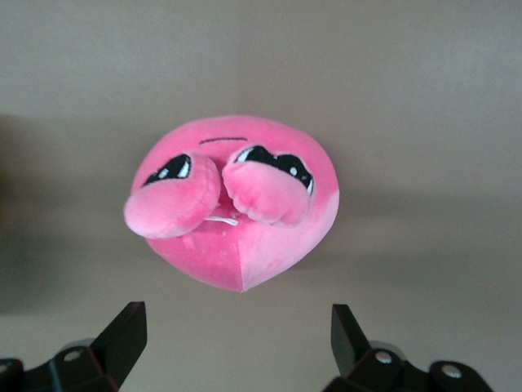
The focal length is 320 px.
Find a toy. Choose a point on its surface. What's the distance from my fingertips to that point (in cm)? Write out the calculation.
Where the fingertips would meet: at (242, 312), depth: about 16.4 cm
Toy: at (234, 196), depth: about 17.8 cm
Forward = object depth - fingertip depth = 17.8 - 16.4 = 1.4 cm
Right of the fingertips: about -0.5 cm
Down from the fingertips: about -6.0 cm
Distance = sqrt(forward^2 + right^2 + down^2) = sqrt(1.4^2 + (-0.5)^2 + (-6.0)^2) = 6.2 cm
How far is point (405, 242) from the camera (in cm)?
36.9
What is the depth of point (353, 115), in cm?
34.0
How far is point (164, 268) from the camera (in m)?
0.389
